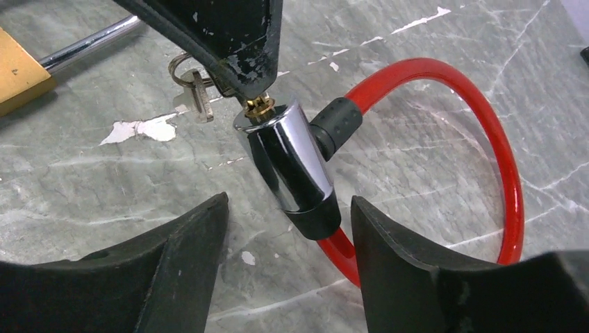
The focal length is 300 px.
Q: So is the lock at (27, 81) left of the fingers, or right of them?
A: left
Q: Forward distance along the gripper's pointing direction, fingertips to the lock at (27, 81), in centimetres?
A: 2.4
